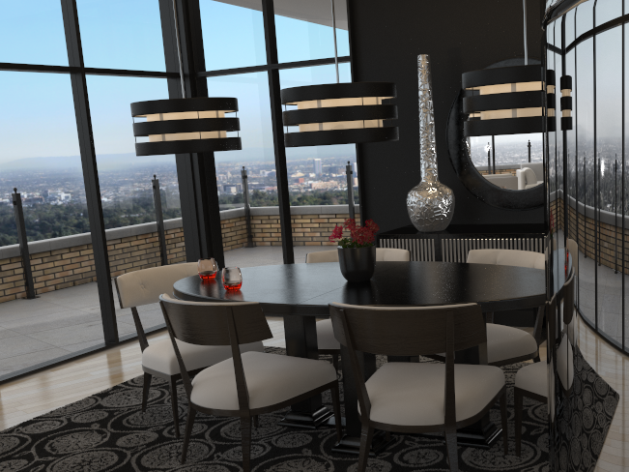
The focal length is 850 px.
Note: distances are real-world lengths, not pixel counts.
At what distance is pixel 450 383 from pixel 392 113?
4.37 feet

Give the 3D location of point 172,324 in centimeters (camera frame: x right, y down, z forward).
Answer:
(-62, 39, 380)

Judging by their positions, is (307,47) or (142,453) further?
(307,47)

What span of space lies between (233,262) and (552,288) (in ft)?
23.3

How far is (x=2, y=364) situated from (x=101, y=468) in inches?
83.9

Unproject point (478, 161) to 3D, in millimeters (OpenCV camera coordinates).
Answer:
(1199, -545, 6229)

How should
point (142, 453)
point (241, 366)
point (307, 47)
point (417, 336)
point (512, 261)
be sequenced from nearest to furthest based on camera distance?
point (417, 336)
point (241, 366)
point (142, 453)
point (512, 261)
point (307, 47)

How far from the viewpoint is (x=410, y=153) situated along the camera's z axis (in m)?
6.52

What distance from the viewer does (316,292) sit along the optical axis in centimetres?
386

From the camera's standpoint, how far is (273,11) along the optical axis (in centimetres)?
695

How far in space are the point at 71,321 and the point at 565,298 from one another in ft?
20.4

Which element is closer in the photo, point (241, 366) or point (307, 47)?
point (241, 366)

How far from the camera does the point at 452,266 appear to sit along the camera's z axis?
4335 millimetres

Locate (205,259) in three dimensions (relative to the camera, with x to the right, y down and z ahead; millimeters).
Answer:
(-568, 128, 4525)

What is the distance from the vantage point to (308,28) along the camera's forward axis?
6812 millimetres

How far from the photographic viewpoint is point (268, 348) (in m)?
6.06

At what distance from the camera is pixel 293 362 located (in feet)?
12.9

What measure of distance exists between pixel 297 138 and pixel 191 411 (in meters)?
1.33

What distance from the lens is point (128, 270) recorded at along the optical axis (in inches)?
267

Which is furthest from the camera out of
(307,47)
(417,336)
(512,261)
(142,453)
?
(307,47)

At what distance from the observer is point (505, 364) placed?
4098 mm

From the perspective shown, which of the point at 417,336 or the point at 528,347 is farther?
the point at 528,347

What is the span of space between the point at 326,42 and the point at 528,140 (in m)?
1.79
